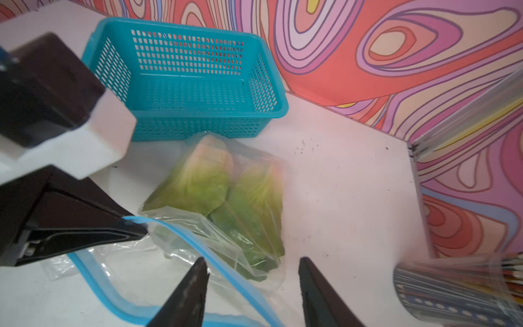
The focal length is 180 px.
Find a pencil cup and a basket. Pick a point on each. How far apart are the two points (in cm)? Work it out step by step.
Pencil cup: at (452, 294), depth ≈ 25.5 cm
Basket: at (184, 28), depth ≈ 41.7 cm
Difference in the image plane ≈ 63.1 cm
Depth difference = 41.7 − 25.5 = 16.2 cm
Distance = √(difference in the image plane² + depth difference²) = √(63.1² + 16.2²) = 65.1 cm
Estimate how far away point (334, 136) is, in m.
0.496
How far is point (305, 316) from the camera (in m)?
0.086
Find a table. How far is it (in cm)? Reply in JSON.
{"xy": [339, 184], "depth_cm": 42.2}
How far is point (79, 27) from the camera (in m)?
0.510
